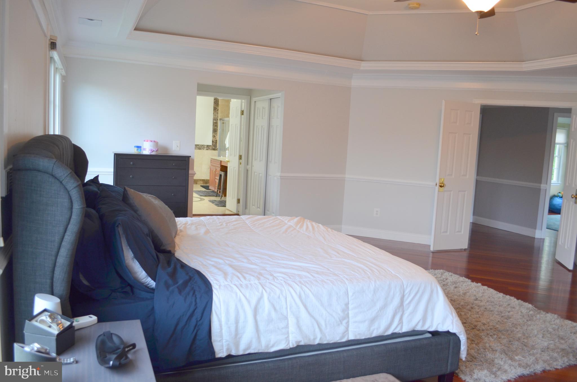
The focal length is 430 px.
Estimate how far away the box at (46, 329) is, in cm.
150.9
